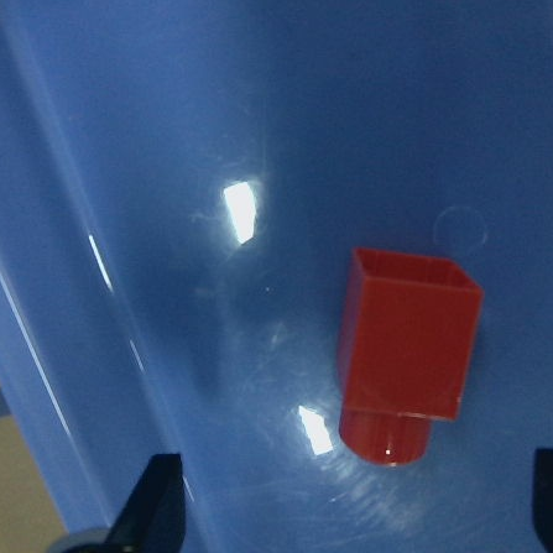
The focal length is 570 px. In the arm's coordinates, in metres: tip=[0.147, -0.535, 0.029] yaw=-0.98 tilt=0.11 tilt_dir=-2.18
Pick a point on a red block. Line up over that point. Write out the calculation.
Red block: at (412, 306)
Spot straight below the gripper: (354, 461)
Error right in the picture ≈ 0.015 m
Error up in the picture ≈ 0.048 m
Picture right, in the arm's axes = (cos(yaw), sin(yaw)) = (cos(-0.98), sin(-0.98)) = (0.557, -0.830)
Picture up, in the arm's axes = (-sin(yaw), cos(yaw)) = (0.830, 0.557)
Move = error right * picture right + error up * picture up = 0.015 * (0.557, -0.830) + 0.048 * (0.830, 0.557) = (0.048, 0.014) m
New position = tip + move = (0.147, -0.535) + (0.048, 0.014) = (0.195, -0.521) m
Length of the move = sqrt(0.048^2 + 0.014^2) = 0.050 m
Lined up to begin with (within 0.02 m)? 0.050 >= 0.02, so no
